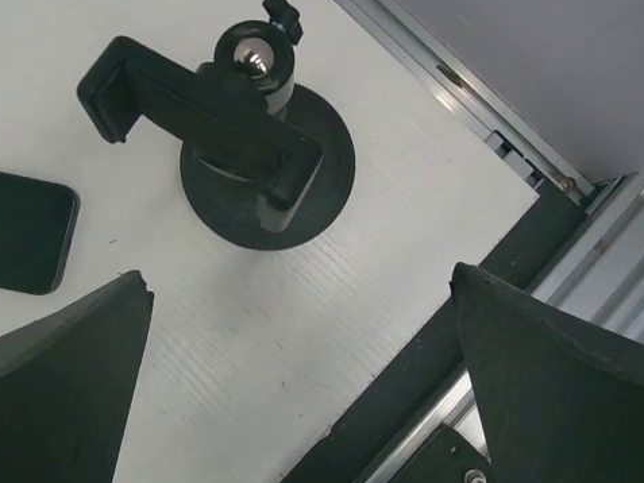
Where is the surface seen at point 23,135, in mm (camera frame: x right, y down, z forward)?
(-193, -68, 330)

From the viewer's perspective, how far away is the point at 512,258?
361mm

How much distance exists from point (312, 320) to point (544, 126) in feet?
0.724

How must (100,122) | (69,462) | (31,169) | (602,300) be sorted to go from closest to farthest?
(69,462) < (100,122) < (31,169) < (602,300)

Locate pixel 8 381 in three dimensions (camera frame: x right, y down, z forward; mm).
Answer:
(-47, 21, 78)

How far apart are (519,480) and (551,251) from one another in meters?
0.288

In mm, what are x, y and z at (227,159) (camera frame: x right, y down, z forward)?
(-31, -27, 173)

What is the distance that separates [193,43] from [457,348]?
267mm

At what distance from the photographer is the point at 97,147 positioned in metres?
0.333

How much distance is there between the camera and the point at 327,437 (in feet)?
1.108

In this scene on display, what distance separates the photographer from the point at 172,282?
0.332 metres

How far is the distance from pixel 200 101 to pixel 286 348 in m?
0.214

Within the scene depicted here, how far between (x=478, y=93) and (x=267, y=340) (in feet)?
0.743

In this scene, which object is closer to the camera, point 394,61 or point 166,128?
point 166,128

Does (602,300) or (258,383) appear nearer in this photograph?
(258,383)

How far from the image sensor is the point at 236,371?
1.092 feet

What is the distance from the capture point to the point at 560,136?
382 mm

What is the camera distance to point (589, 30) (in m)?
0.293

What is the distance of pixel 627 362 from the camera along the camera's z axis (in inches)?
3.22

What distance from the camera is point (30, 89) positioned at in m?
0.332

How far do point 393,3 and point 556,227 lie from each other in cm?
19.7

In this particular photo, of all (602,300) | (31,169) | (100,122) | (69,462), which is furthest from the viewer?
(602,300)
